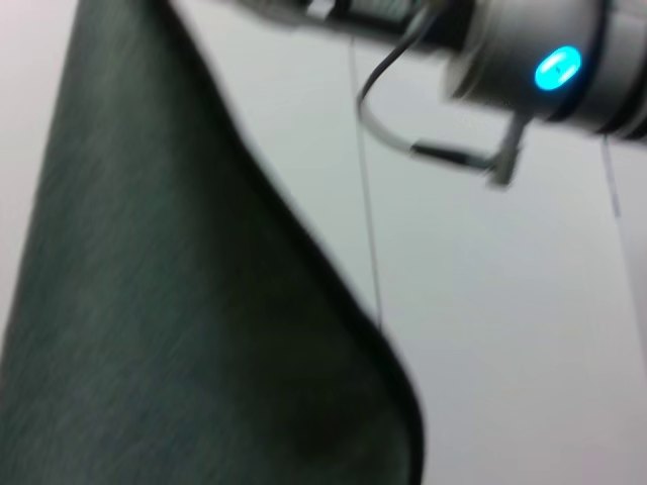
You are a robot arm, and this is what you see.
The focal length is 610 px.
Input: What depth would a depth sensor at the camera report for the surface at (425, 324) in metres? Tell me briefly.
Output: Roughly 0.605 metres.
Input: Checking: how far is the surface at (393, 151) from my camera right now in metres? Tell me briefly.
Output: It's 0.639 metres away.
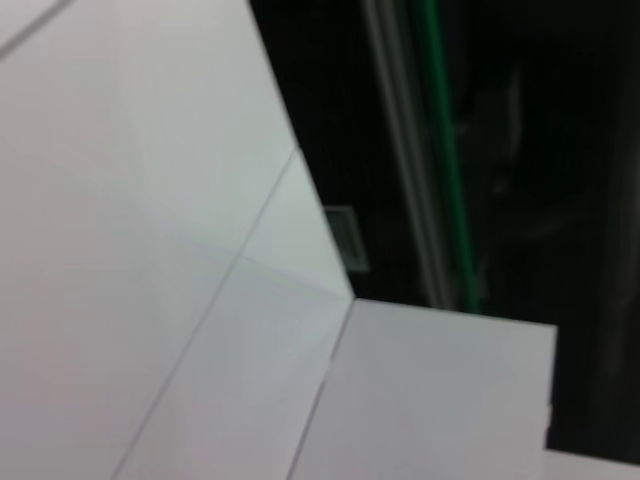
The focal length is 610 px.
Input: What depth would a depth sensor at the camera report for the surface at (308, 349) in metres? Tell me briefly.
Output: Roughly 1.123 metres.
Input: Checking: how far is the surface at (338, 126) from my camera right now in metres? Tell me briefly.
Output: It's 3.170 metres away.
